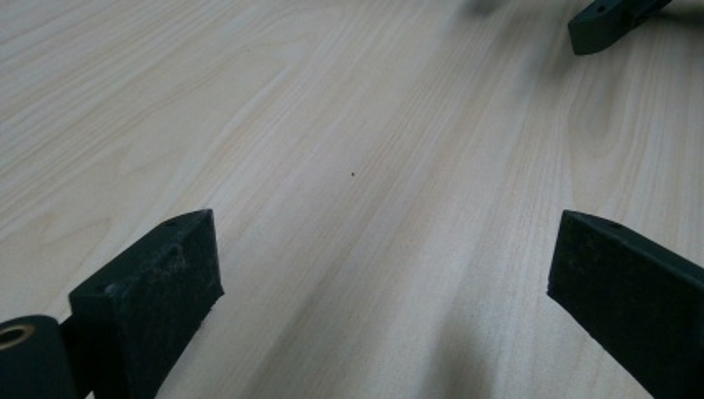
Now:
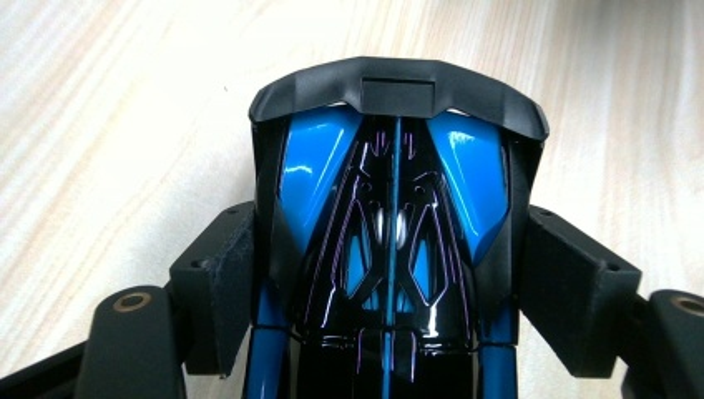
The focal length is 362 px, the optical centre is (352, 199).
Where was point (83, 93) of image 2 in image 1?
[156, 43]
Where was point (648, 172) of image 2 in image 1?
[555, 141]
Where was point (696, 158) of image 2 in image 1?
[597, 139]
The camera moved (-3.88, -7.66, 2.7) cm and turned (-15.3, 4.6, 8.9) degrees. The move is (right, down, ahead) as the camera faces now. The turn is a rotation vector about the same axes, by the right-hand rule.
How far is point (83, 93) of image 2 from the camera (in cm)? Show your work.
In image 1: (156, 43)
Lens distortion: small
Corrected for the turn = (156, 43) rotated by (15.3, -4.6, -8.9) degrees = (43, -58)
Disparity in y = -58 - 93 = -151 px
Pixels from centre = -58 - 199 = -257 px
Depth = (focal length * move down - pixels from centre * move ahead) / disparity = (362 * (-7.66) - (-257) * 2.7) / (-151) = (-2772.92 - (-693.9)) / (-151) = -2079.02 / (-151) = 13.8 cm
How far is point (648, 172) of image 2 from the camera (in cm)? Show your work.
In image 1: (555, 141)
Lens distortion: small
Corrected for the turn = (555, 141) rotated by (15.3, -4.6, -8.9) degrees = (516, 8)
Disparity in y = 8 - 172 = -164 px
Pixels from centre = 8 - 199 = -191 px
Depth = (focal length * move down - pixels from centre * move ahead) / disparity = (362 * (-7.66) - (-191) * 2.7) / (-164) = (-2772.92 - (-515.7)) / (-164) = -2257.22 / (-164) = 13.8 cm
